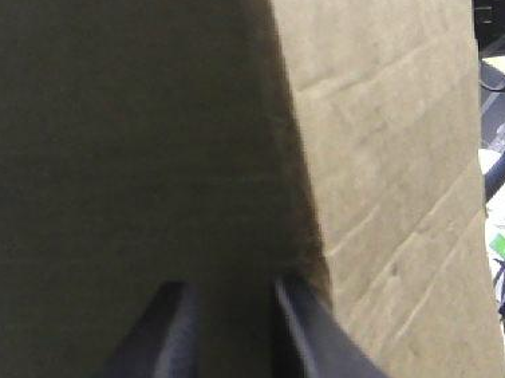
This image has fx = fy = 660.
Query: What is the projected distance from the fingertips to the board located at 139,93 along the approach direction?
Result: approximately 12 mm
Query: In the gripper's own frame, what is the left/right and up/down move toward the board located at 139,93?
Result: 17 mm left, 40 mm up
